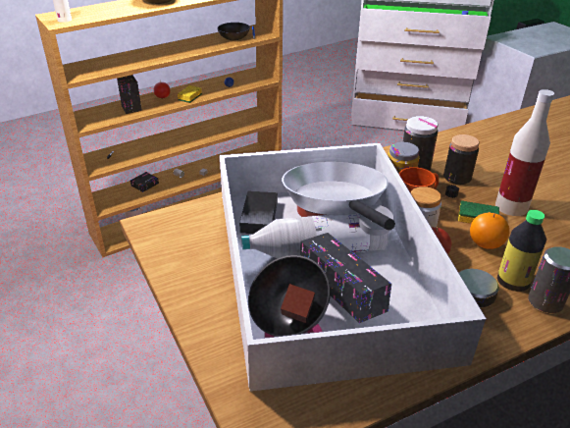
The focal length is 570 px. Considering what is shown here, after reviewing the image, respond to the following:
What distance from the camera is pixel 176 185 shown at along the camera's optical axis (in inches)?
95.67

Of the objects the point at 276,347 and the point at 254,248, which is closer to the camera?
the point at 276,347

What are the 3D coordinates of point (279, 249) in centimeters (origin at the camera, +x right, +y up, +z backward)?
(-1.3, -7.6, -121.4)

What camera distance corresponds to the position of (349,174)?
4.643 feet

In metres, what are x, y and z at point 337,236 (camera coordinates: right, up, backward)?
(0.112, -0.047, -1.225)

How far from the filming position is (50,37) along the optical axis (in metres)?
1.81

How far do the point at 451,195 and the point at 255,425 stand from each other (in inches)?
31.85

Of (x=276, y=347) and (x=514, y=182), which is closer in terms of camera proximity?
(x=276, y=347)

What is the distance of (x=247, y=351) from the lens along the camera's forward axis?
3.069 feet

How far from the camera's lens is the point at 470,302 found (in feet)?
3.29

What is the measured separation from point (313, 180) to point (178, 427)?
887 millimetres

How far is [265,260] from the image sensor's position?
1.26 meters

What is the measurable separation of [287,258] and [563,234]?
0.69 meters

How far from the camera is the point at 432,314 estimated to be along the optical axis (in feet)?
3.74

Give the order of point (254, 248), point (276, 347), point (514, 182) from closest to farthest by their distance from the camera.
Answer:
point (276, 347)
point (254, 248)
point (514, 182)

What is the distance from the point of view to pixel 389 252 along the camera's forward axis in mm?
1290

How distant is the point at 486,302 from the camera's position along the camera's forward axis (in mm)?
1150

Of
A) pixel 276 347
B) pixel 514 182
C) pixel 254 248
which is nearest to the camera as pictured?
pixel 276 347

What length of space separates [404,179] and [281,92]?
112.4 centimetres

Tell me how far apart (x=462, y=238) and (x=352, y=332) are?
514 mm

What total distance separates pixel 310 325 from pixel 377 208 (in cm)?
32.4

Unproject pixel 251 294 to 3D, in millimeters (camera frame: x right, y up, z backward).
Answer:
(-63, -154, -1089)
